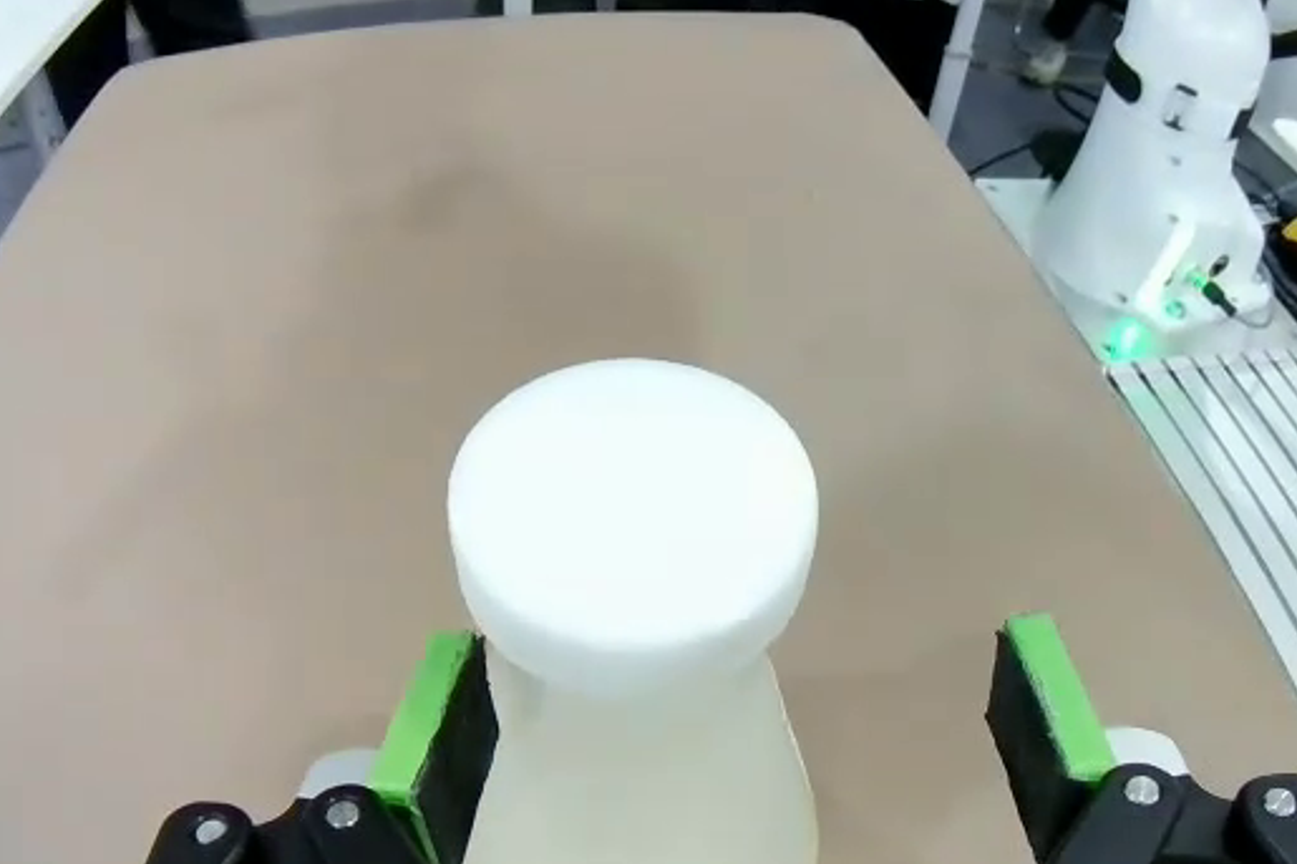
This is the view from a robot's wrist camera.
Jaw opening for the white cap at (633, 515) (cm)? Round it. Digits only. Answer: 5
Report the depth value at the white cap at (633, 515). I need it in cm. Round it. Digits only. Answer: 12
